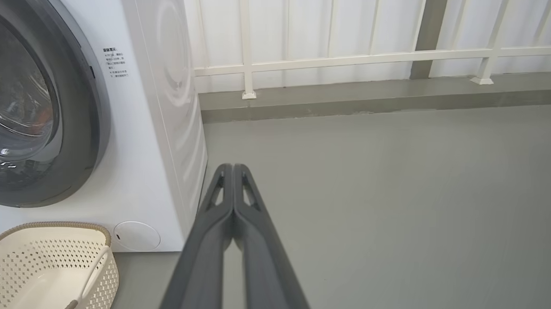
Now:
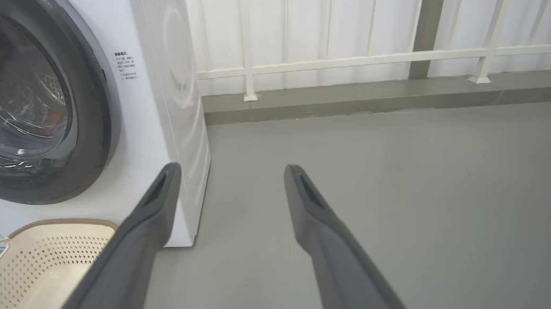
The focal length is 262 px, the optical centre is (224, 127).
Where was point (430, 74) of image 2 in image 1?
[432, 74]
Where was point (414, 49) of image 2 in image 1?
[417, 48]
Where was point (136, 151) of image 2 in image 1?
[127, 153]
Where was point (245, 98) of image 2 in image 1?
[243, 95]
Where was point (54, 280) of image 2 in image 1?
[42, 284]
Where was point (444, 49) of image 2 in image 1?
[447, 49]
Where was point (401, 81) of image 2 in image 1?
[402, 81]
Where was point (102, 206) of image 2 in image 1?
[92, 208]
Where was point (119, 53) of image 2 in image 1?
[108, 49]
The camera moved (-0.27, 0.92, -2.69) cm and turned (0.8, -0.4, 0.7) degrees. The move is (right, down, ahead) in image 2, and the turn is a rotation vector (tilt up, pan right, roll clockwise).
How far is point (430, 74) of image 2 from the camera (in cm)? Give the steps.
In image 1: (432, 74)
Lens distortion: small
Without the rotation = (432, 74) rotated by (-0.8, 0.4, -0.7) degrees = (434, 75)
Shift in x = 434 − 430 = 4 px, too small to triangulate
Estimated depth ≈ 126.7 cm
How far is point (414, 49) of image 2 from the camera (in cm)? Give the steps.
In image 1: (417, 48)
Lens distortion: small
Without the rotation = (417, 48) rotated by (-0.8, 0.4, -0.7) degrees = (418, 49)
Shift in x = 418 − 414 = 4 px, too small to triangulate
Estimated depth ≈ 116.9 cm
